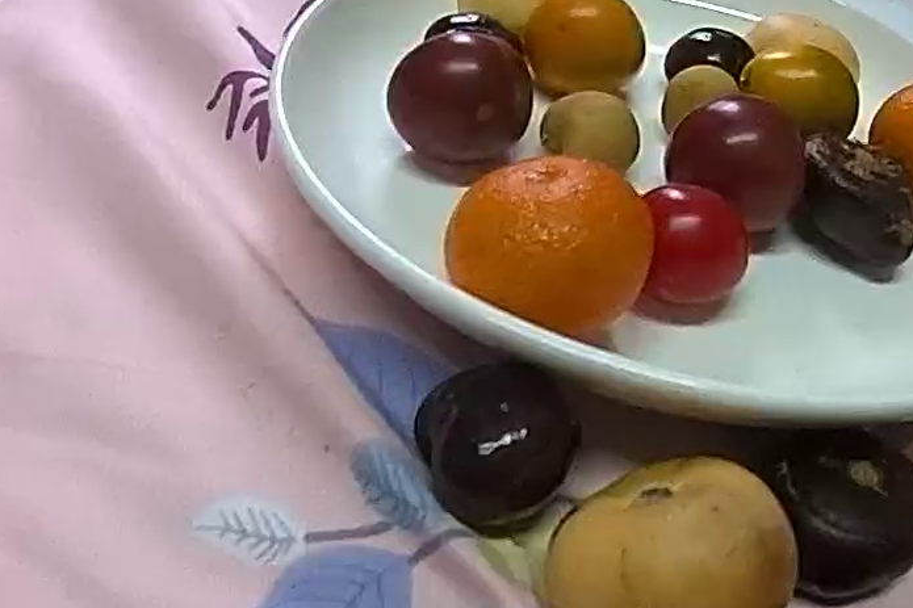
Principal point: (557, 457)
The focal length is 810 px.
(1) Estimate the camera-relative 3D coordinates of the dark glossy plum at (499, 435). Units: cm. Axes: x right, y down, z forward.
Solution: (-1.2, 0.4, 15.6)
